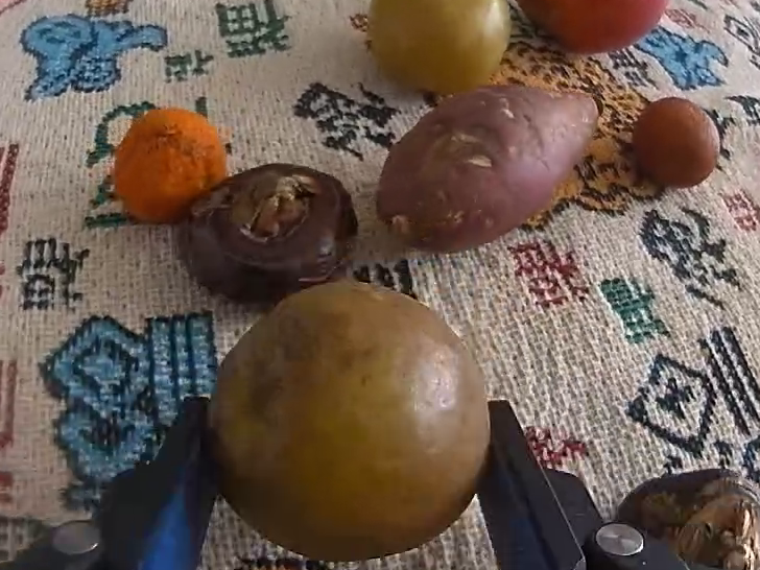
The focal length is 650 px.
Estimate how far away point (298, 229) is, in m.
0.154
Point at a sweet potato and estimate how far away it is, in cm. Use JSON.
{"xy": [487, 159], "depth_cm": 15.3}
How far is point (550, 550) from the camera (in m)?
0.072
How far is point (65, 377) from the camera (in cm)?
14.6
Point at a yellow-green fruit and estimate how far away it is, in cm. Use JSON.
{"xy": [348, 408], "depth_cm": 8.4}
